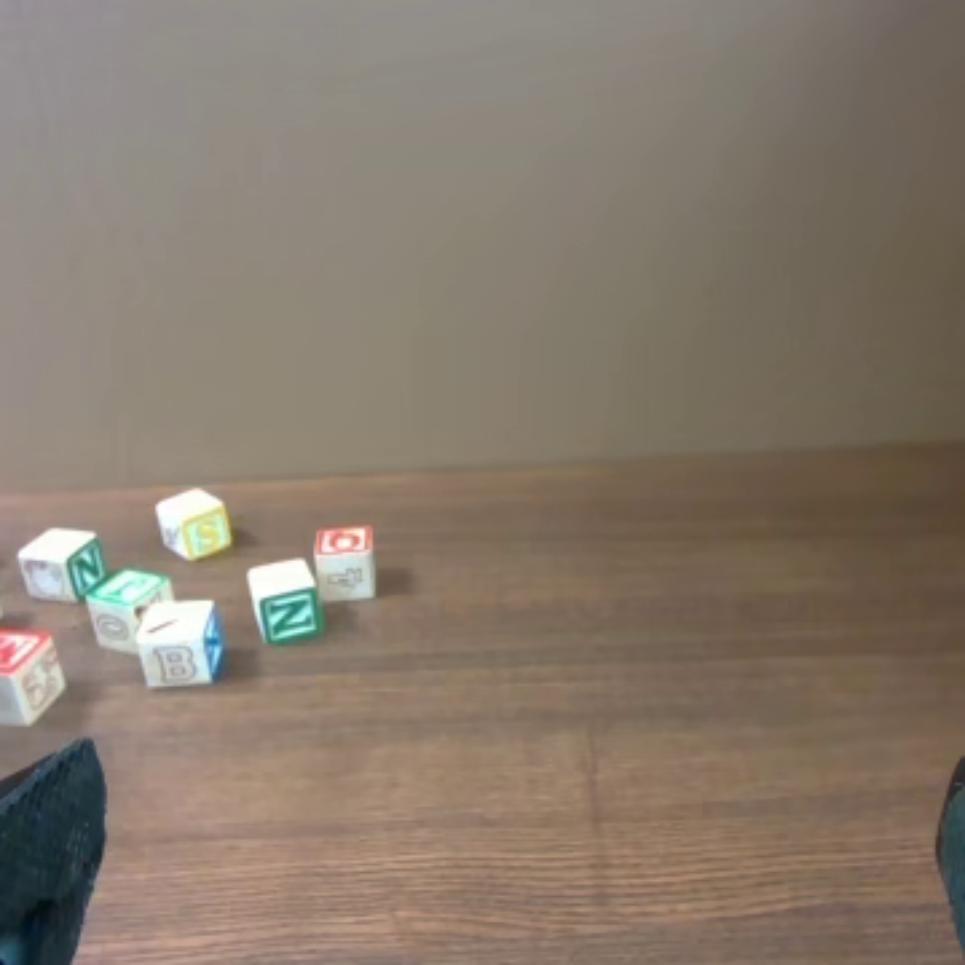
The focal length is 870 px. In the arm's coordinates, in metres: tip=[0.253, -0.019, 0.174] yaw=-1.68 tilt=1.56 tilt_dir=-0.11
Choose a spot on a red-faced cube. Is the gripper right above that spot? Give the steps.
Red-faced cube: pixel (9, 679)
Spot straight below the gripper: below the image
Gap right in the image ≈ -0.229 m
Gap up in the image ≈ 0.235 m
Image right, in the arm's axes = (cos(yaw), sin(yaw)) = (cos(-1.68), sin(-1.68)) = (-0.109, -0.994)
Image up, in the arm's axes = (-sin(yaw), cos(yaw)) = (0.994, -0.109)
Move = gap right × image right + gap up × image up = -0.229 × (-0.109, -0.994) + 0.235 × (0.994, -0.109) = (0.259, 0.202) m
New position = tip + move = (0.253, -0.019) + (0.259, 0.202) = (0.512, 0.183) m
Length of the move = √(0.259² + 0.202²) = 0.328 m
Lined up (within 0.02 m)? 0.328 ≥ 0.02, so no
